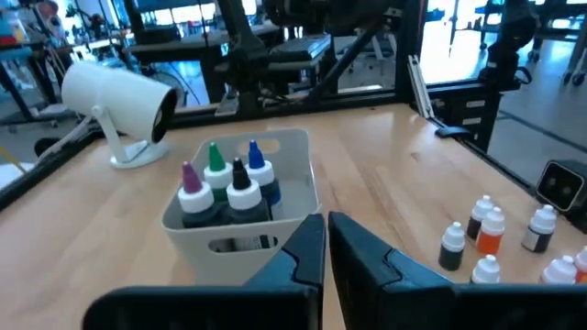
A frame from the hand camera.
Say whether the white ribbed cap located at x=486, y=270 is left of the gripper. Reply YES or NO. NO
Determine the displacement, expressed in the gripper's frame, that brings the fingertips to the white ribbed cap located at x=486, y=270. right 0.133 meters, down 0.092 meters, forward 0.085 meters
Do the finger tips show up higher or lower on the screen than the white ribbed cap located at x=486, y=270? higher
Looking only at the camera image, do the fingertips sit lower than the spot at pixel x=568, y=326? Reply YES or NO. NO
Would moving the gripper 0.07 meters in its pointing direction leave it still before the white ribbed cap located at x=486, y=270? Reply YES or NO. YES
